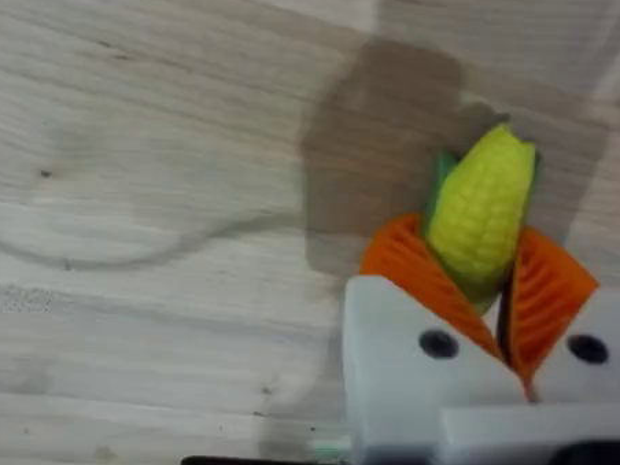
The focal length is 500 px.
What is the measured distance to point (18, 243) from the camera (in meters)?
0.197

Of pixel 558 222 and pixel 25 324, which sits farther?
pixel 25 324

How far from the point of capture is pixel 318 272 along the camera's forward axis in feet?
0.679

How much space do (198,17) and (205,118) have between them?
0.032 metres

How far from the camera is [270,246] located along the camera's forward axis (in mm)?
199

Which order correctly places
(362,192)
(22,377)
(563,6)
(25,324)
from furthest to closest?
(22,377), (25,324), (362,192), (563,6)

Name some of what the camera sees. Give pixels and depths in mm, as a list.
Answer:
- vegetable (482,205): 161 mm

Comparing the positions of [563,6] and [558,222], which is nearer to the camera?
[563,6]

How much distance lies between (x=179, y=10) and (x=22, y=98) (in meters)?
0.059

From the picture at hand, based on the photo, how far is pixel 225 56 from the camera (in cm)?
15.6

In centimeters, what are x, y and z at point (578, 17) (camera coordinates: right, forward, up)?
(8.2, 14.9, 6.6)

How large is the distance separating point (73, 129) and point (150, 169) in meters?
0.027

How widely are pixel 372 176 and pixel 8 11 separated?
12.2cm

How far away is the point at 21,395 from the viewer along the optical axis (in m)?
0.251

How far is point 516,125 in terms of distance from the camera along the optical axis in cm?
16.9

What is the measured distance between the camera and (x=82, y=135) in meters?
0.171

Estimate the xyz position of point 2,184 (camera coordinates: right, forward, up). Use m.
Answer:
(-0.108, 0.181, 0.017)

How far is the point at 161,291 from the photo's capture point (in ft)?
0.695
